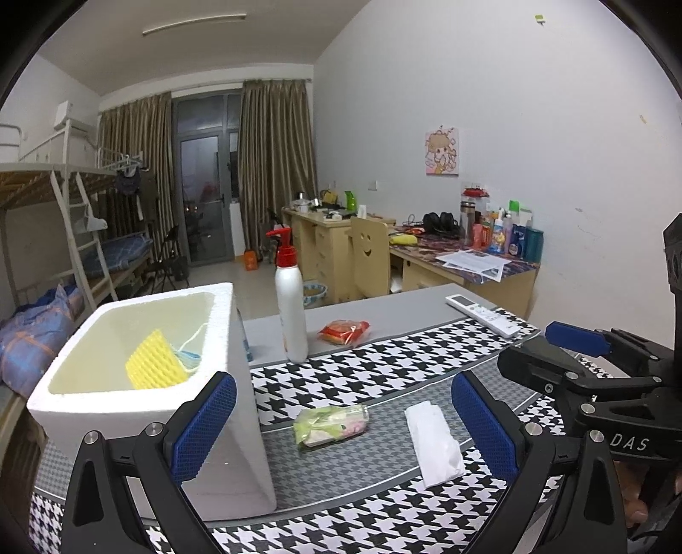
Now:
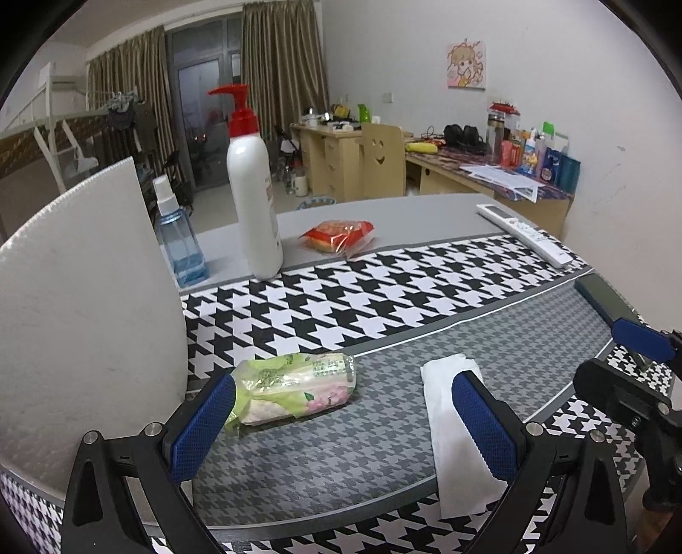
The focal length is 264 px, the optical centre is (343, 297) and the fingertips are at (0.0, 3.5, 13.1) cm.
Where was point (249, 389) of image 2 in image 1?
[311, 423]
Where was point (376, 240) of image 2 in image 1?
[371, 333]
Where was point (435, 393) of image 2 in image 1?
[414, 423]
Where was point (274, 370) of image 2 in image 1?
[325, 413]
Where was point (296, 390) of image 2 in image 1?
[337, 423]
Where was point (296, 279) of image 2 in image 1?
[320, 363]
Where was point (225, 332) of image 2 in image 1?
[277, 397]
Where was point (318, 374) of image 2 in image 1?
[348, 415]
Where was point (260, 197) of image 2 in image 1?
[299, 308]
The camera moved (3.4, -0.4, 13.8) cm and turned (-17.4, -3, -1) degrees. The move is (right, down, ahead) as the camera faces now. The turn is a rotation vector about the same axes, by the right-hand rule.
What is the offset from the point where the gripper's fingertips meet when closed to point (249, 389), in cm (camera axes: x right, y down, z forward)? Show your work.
Match in image 1: (311, 423)
Lens distortion: small
Without the rotation = (311, 423) rotated by (17.4, 3, 1) degrees = (326, 334)
Parallax in x = 326 - 249 = 77 px
Pixels from centre = 326 - 343 = -17 px
Depth = (focal length * move right - pixels from centre * move ahead) / parallax = (264 * 3.4 - (-17) * 13.8) / 77 = (897.6 - (-234.6)) / 77 = 1132.2 / 77 = 14.7 cm
Right of the camera: about -5.7 cm
Down from the camera: about 5.7 cm
Offset = (right, down, depth) - fingertips = (-5.7, 5.7, 14.7) - (0.0, 3.5, 13.1) = (-5.7, 2.2, 1.6) cm
Between the fingers? no
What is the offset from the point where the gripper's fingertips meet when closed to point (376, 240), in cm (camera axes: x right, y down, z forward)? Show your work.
Match in image 1: (371, 333)
Lens distortion: too large to triangulate
Estimated depth: about 32.7 cm
Right of the camera: about 4.2 cm
Down from the camera: about -7.3 cm
Offset = (right, down, depth) - fingertips = (4.2, -7.3, 32.7) - (0.0, 3.5, 13.1) = (4.2, -10.8, 19.6) cm
Between the fingers? no
